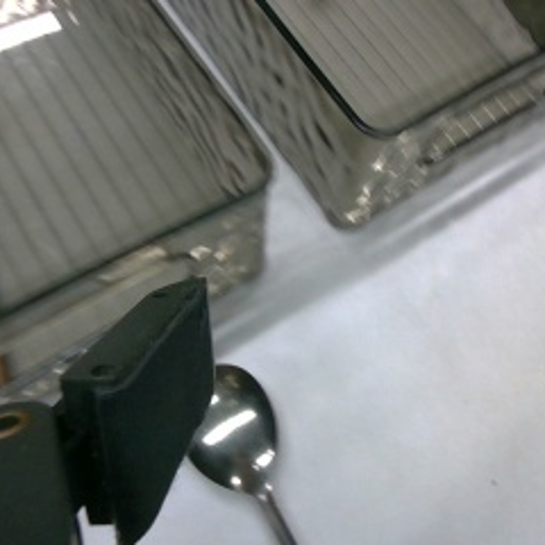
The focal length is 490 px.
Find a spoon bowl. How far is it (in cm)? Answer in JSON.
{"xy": [235, 434], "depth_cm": 19.3}
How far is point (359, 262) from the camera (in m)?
0.229
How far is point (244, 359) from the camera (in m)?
0.205
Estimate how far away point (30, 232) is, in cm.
20.8
